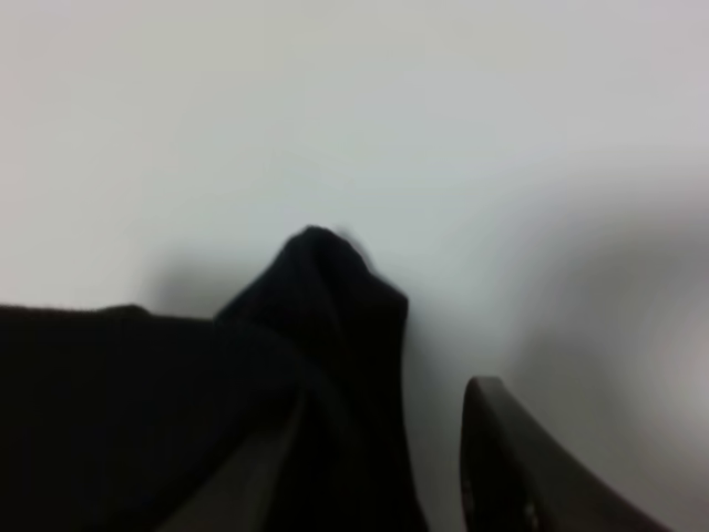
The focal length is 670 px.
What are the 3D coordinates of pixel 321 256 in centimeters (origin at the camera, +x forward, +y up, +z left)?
(22.1, 0.2, 1.0)

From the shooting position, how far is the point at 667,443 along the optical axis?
171 mm

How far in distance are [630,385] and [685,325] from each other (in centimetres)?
2.1

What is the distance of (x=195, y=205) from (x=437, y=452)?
5.04 inches

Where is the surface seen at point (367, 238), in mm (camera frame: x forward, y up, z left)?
(223, 8, -5)

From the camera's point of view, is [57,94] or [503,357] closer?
[503,357]

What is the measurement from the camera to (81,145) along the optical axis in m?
0.291

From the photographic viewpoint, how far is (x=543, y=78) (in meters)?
0.234

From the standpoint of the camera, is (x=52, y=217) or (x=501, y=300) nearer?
(x=501, y=300)

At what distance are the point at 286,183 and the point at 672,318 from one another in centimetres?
13.5

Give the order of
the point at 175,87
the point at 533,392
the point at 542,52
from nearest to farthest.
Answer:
the point at 533,392 → the point at 542,52 → the point at 175,87

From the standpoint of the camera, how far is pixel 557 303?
7.66 inches

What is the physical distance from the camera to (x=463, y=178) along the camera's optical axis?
223 mm

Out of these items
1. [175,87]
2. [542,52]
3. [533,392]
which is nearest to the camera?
[533,392]

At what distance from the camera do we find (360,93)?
257mm

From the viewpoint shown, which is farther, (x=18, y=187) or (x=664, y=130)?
(x=18, y=187)

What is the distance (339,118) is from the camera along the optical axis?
254mm

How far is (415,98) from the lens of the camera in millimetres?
248

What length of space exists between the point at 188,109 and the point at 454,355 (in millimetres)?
158

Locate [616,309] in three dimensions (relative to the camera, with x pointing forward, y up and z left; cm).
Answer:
(18.8, -1.3, -7.3)

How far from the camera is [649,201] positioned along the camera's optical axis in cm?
19.9

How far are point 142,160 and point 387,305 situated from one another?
128 millimetres

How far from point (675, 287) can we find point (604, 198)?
0.113ft
